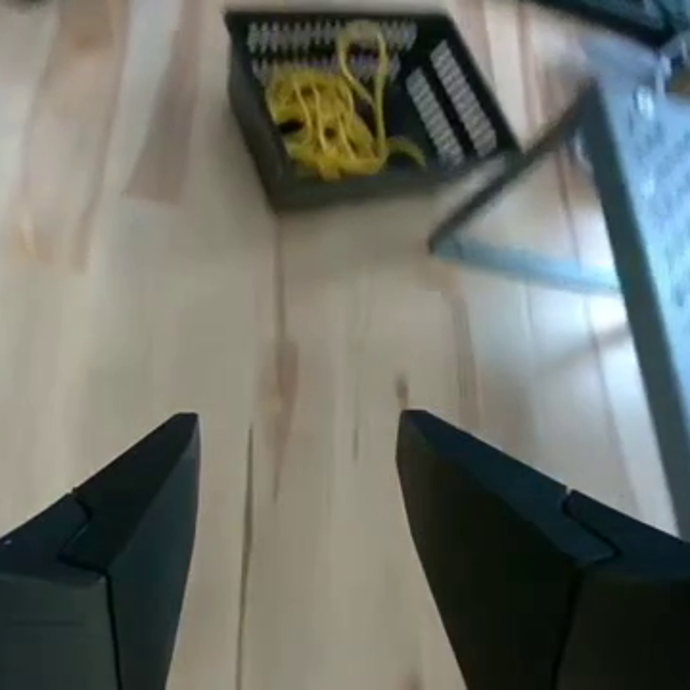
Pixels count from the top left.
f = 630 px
Measured from the fingertips, the black basket @ (x=441, y=108) is 0.340 m away.
